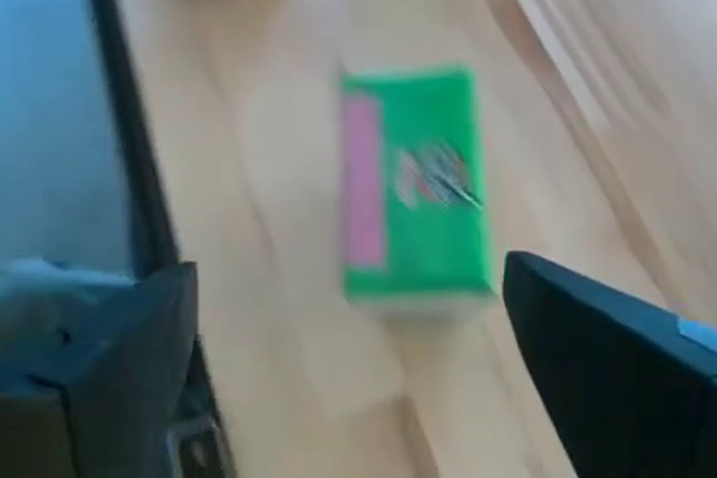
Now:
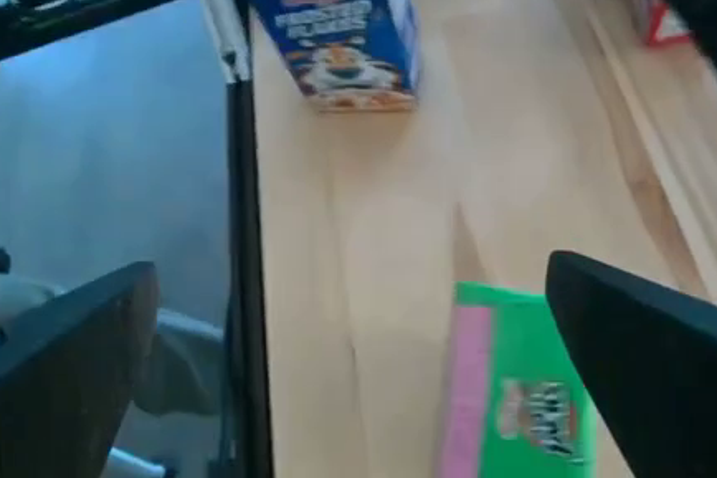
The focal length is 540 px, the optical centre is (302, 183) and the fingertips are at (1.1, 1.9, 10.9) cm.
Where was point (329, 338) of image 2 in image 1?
[237, 215]
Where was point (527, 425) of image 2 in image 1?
[427, 190]
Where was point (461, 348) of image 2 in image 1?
[353, 137]
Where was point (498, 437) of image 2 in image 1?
[399, 202]
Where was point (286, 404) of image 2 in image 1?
[207, 279]
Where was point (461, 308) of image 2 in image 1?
[349, 105]
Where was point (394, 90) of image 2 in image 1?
out of view
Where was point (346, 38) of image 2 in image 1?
out of view
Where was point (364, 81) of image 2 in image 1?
out of view
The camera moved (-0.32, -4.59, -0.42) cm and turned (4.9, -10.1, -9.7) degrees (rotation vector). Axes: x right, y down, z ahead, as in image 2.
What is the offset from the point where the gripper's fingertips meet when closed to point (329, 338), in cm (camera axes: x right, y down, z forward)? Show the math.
In image 1: (237, 215)
Lens distortion: small
Corrected for the turn = (237, 215) rotated by (-4.9, 10.1, 9.7) degrees = (324, 258)
Disparity in y = 258 - 338 = -80 px
Pixels from centre = 258 - 183 = 75 px
Depth = (focal length * move down - pixels from centre * move ahead) / disparity = (540 * (-4.59) - 75 * (-0.42)) / (-80) = (-2478.6 - (-31.5)) / (-80) = -2447.1 / (-80) = 30.6 cm
Right of the camera = (x - centre x) * depth / focal length = (329 - 302) * 30.6 / 540 = 1.5 cm
Down from the camera = (y - centre y) * depth / focal length = (338 - 183) * 30.6 / 540 = 8.8 cm
From the fingertips = (right, down, depth) - fingertips = (1.5, 8.8, 30.6) - (1.1, 1.9, 10.9) = (0.4, 6.9, 19.7) cm
Between the fingers? no
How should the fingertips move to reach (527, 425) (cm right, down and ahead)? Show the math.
In image 1: (427, 190)
Lens distortion: small
Corrected for the turn = (427, 190) rotated by (-4.9, 10.1, 9.7) degrees = (526, 269)
Disparity in y = 269 - 425 = -156 px
Pixels from centre = 269 - 183 = 86 px
Depth = (focal length * move down - pixels from centre * move ahead) / disparity = (540 * (-4.59) - 86 * (-0.42)) / (-156) = (-2478.6 - (-36.12)) / (-156) = -2442.48 / (-156) = 15.7 cm
Right of the camera = (x - centre x) * depth / focal length = (527 - 302) * 15.7 / 540 = 6.5 cm
Down from the camera = (y - centre y) * depth / focal length = (425 - 183) * 15.7 / 540 = 7.0 cm
From the fingertips = (right, down, depth) - fingertips = (6.5, 7.0, 15.7) - (1.1, 1.9, 10.9) = (5.4, 5.1, 4.8) cm
Between the fingers? no
